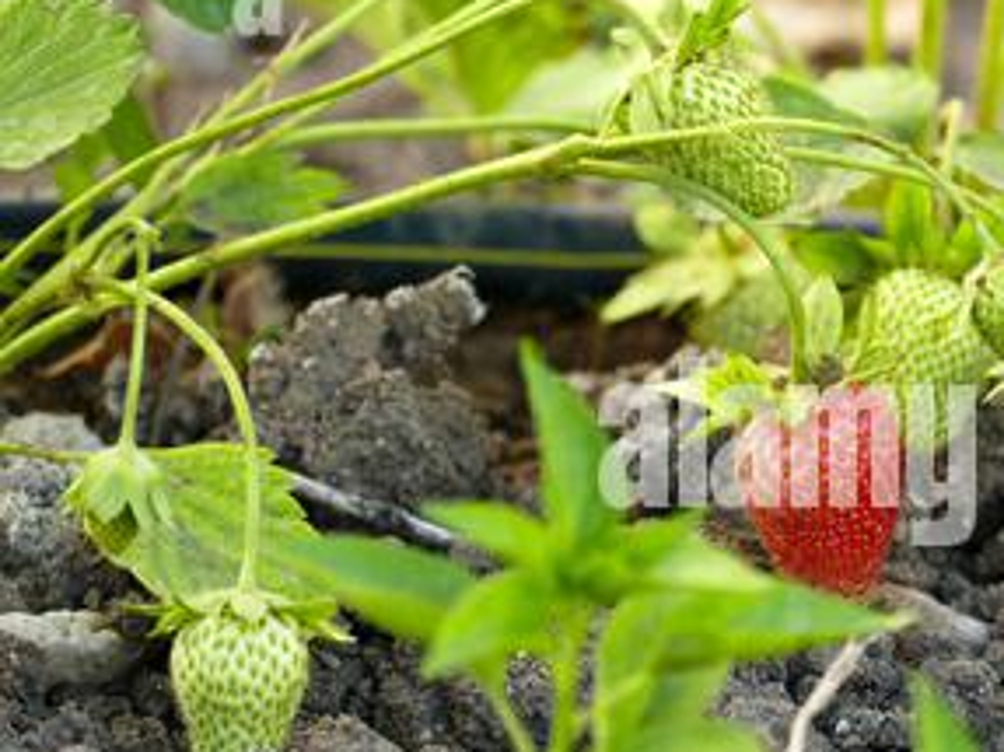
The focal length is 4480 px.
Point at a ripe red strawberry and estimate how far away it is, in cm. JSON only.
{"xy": [827, 487], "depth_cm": 75.7}
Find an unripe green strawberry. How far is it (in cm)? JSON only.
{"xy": [921, 351], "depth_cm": 78.2}
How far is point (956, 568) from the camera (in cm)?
81.8
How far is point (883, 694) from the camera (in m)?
0.76
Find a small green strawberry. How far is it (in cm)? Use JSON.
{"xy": [239, 676], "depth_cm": 69.9}
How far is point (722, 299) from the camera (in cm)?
90.0
